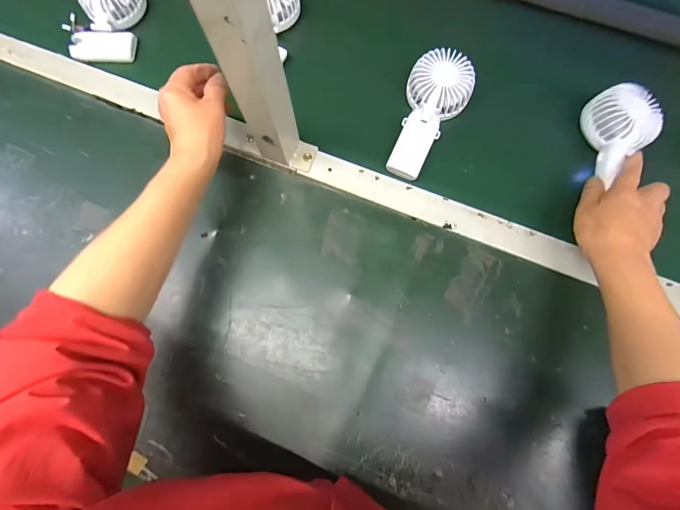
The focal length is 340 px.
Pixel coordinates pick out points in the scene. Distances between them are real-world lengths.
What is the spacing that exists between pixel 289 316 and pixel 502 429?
27.2 centimetres

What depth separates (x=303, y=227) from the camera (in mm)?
435

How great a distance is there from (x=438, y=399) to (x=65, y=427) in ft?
1.097

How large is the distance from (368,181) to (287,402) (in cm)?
28.9

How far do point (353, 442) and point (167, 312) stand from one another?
26.7cm

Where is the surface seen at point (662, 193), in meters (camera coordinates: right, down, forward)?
(0.356, -0.068, 0.371)

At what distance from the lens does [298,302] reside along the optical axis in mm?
413

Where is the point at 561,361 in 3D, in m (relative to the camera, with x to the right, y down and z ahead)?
(0.260, 0.125, 0.395)

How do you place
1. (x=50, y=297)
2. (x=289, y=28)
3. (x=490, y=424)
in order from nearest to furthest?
(x=50, y=297), (x=490, y=424), (x=289, y=28)

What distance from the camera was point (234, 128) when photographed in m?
0.472

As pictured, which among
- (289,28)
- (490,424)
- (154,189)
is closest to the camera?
(154,189)

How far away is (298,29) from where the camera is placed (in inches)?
20.60

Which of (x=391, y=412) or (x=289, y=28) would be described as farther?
(x=289, y=28)

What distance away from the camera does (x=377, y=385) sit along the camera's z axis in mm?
387

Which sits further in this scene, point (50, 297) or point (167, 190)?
point (167, 190)

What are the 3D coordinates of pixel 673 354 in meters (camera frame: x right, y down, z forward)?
(0.276, 0.083, 0.278)

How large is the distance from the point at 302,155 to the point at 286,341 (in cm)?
24.3

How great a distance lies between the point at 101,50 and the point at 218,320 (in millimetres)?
440

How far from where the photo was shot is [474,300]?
405 millimetres

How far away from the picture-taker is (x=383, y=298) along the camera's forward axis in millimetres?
412

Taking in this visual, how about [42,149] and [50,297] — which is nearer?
[50,297]

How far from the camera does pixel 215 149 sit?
0.359m

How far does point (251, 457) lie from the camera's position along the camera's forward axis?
376 mm
